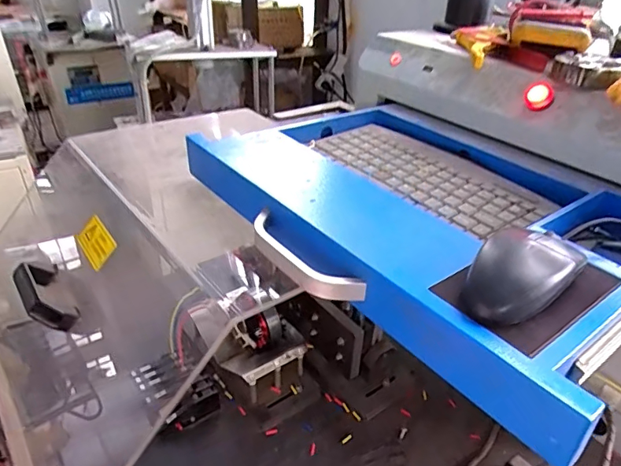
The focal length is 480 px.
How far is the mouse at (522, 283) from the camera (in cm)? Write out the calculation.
Edge pixels: (552, 233), (478, 322)
True size ≈ 7.9 cm
Size in pixels = √((552 − 478)² + (322 − 233)²) = 116 px
Distance from the camera = focal length × true size / size in pixels = 480 × 7.9 / 116 = 32.7 cm
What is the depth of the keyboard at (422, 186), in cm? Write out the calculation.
Edge pixels: (338, 133), (529, 225)
True size ≈ 24.0 cm
Size in pixels = √((529 − 338)² + (225 − 133)²) = 212 px
Distance from the camera = focal length × true size / size in pixels = 480 × 24.0 / 212 = 54.3 cm
